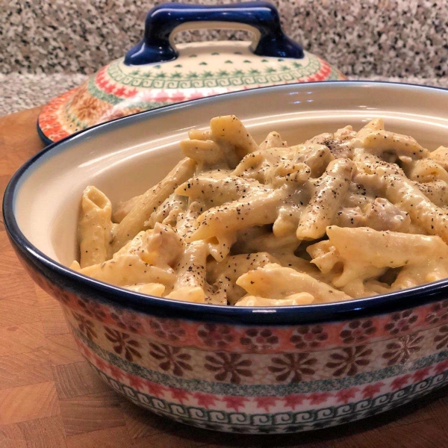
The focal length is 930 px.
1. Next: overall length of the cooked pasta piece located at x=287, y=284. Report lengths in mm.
around 45 mm
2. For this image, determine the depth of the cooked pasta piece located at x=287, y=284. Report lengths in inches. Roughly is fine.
around 15 in
